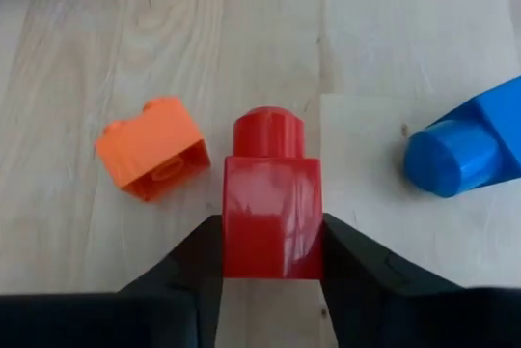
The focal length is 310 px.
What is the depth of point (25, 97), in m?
0.13
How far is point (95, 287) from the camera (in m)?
0.12
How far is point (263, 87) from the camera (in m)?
0.14
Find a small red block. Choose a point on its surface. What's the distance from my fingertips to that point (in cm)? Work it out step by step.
Where the fingertips would meet: at (268, 228), depth ≈ 10.9 cm
Small red block: at (272, 197), depth ≈ 9.6 cm
Ahead = object depth - fingertip depth = 9.6 - 10.9 = -1.3 cm
Right of the fingertips ≈ 0.0 cm
Down from the fingertips ≈ -1.2 cm
Straight-line distance = √(ahead² + right² + down²) = √((-1.3)² + 0.0² + (-1.2)²) = 1.8 cm
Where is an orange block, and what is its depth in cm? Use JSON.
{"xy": [151, 148], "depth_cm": 10.1}
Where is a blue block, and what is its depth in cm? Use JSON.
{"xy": [468, 145], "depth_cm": 10.4}
